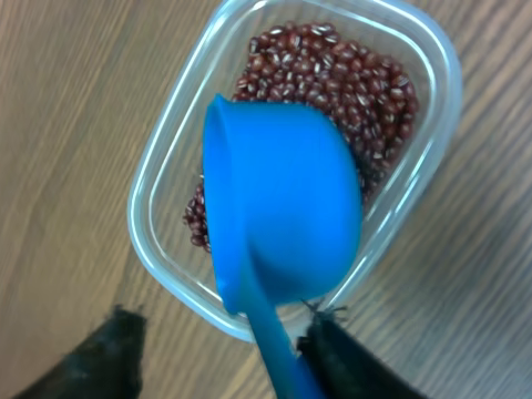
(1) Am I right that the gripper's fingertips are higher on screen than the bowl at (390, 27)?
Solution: no
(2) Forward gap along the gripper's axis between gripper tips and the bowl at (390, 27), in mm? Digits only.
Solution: 89
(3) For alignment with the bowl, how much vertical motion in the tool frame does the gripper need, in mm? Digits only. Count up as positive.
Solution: +74
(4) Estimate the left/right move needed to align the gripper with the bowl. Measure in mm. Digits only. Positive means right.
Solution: +65
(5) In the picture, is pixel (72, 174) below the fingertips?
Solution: no
